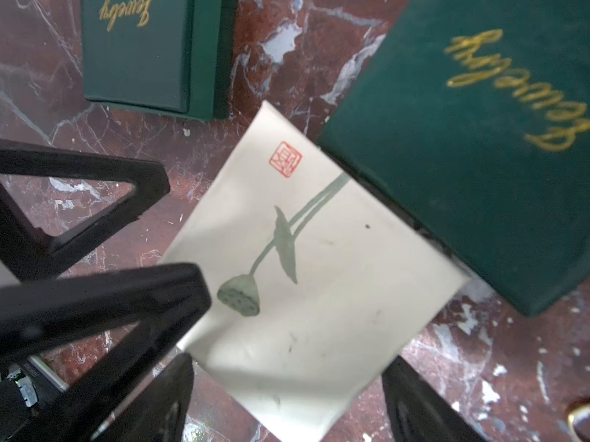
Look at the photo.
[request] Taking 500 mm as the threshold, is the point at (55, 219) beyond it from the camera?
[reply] no
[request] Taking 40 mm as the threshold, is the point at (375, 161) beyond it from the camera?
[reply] yes
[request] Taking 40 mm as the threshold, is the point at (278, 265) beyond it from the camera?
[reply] yes
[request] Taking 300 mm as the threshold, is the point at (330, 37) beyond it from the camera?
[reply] no
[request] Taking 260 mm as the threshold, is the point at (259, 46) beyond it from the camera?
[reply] no
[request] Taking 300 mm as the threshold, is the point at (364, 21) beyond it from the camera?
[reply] no
